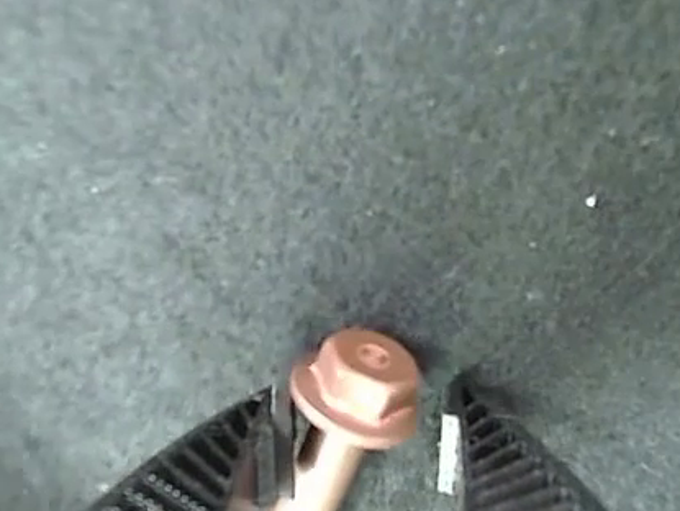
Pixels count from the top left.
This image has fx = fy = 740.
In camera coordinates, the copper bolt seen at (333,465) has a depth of 12.5cm.
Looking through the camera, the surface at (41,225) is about 14.1cm away.
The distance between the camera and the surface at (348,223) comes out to 13.1cm.
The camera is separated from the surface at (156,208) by 13.6cm.
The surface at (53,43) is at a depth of 12.9cm.
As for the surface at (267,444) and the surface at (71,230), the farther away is the surface at (71,230).
